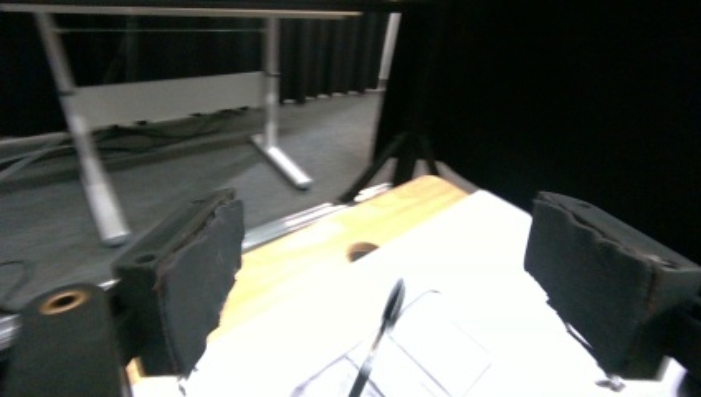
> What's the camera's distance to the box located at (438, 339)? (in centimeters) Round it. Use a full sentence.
Looking through the camera, the box located at (438, 339) is about 25 cm away.
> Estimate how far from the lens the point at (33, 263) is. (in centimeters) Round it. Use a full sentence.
The camera is separated from the point at (33, 263) by 111 cm.
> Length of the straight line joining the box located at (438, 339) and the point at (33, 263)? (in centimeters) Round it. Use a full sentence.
The box located at (438, 339) and the point at (33, 263) sit about 136 cm from each other.
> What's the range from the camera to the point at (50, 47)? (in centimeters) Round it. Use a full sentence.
From the lens, the point at (50, 47) is about 109 cm away.
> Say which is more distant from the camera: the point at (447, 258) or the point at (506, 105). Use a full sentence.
Between the point at (447, 258) and the point at (506, 105), the object deeper in the scene is the point at (506, 105).
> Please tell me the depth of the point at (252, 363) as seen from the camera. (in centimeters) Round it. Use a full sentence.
Relative to the camera, the point at (252, 363) sits at a depth of 30 cm.
